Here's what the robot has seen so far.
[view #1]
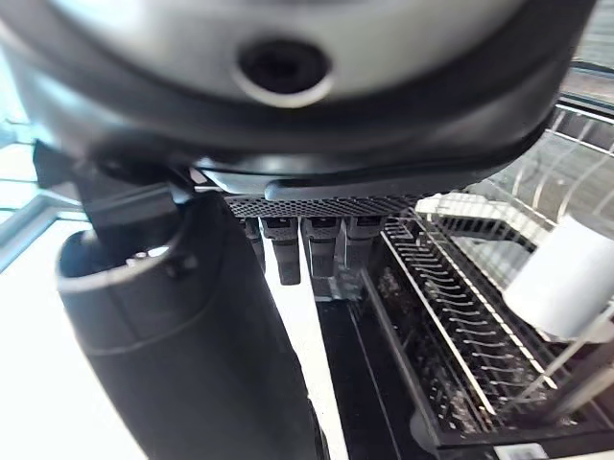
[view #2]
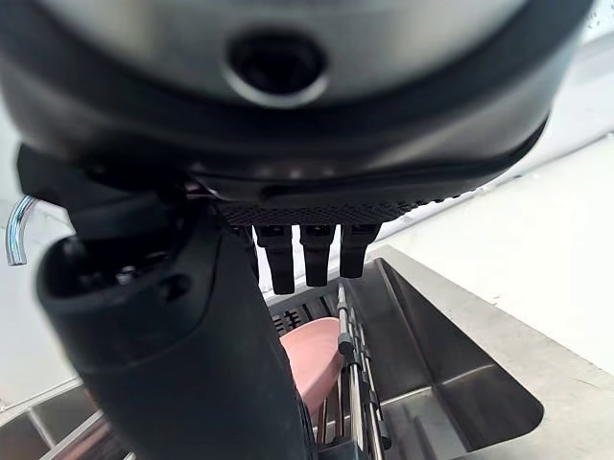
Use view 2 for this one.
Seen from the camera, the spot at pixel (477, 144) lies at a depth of 5.9 cm.
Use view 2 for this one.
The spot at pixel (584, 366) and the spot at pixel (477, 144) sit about 8.3 cm from each other.
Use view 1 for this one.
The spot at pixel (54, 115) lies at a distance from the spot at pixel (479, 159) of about 7.8 cm.
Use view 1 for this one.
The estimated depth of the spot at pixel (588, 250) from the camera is 24.5 cm.
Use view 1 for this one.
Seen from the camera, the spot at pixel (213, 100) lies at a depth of 4.5 cm.
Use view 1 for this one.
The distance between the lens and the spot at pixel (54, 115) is 4.5 cm.
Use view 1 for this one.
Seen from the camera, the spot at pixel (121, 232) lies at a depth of 5.3 cm.
